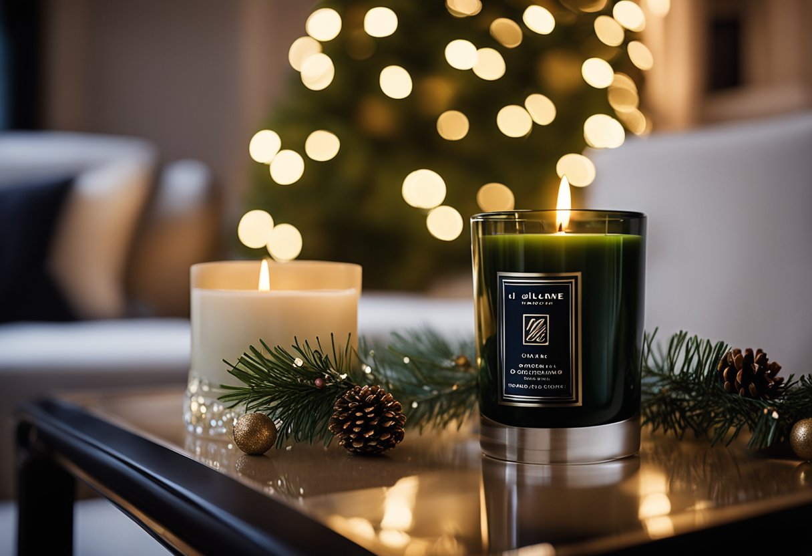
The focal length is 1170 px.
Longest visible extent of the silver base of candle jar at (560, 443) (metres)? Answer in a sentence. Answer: In real life, the silver base of candle jar at (560, 443) is about 0.073 metres long.
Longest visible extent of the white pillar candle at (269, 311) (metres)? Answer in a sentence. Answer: In real life, the white pillar candle at (269, 311) is about 0.088 metres long.
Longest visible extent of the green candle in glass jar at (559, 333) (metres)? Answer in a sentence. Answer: In real life, the green candle in glass jar at (559, 333) is about 0.127 metres long.
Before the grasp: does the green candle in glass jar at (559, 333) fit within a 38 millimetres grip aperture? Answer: No.
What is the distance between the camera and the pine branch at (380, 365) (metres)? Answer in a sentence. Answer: The pine branch at (380, 365) lies at roughly 0.653 metres from the camera.
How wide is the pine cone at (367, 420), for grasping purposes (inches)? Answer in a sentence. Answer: A gripper closing on the pine cone at (367, 420) needs an opening of about 1.3 inches.
